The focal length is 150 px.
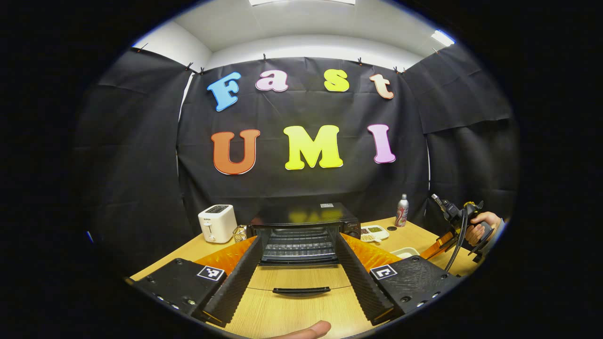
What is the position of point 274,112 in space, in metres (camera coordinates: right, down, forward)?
(-0.167, -0.450, 0.910)

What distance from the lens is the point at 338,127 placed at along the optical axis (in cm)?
93.3

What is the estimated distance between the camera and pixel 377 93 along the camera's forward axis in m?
0.910

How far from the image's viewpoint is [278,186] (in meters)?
0.895

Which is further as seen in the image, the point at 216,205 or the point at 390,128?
the point at 390,128

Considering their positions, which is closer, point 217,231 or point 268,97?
point 217,231

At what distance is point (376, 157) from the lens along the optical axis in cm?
91.3

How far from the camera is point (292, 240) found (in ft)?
1.799

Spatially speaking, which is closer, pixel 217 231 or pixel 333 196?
pixel 217 231

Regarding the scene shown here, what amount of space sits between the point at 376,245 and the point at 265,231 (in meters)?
0.459

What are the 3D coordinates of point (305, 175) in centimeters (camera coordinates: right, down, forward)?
(3.5, 2.3, 90.9)

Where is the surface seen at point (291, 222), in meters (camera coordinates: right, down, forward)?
(-0.024, 0.166, 0.414)

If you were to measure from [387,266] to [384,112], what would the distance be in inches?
46.37

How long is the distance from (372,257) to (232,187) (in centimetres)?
91.1

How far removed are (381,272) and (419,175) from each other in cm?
121.8

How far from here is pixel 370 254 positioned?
93 millimetres

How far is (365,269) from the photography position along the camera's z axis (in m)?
0.073

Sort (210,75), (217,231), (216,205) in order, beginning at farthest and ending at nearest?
(210,75), (216,205), (217,231)

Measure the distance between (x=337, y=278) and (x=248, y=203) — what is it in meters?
0.702

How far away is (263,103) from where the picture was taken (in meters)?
0.891

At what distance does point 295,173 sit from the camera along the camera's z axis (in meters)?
0.907

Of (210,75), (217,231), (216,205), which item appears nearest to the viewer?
(217,231)

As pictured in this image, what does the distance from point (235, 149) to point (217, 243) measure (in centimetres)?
62.9
